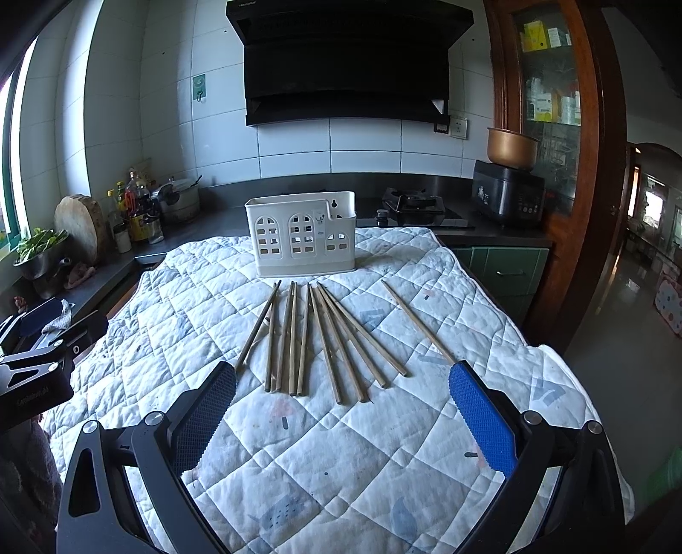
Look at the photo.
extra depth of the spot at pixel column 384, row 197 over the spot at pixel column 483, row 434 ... 38.0 in
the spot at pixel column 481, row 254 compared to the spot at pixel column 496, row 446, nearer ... the spot at pixel column 496, row 446
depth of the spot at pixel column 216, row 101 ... 34.5 in
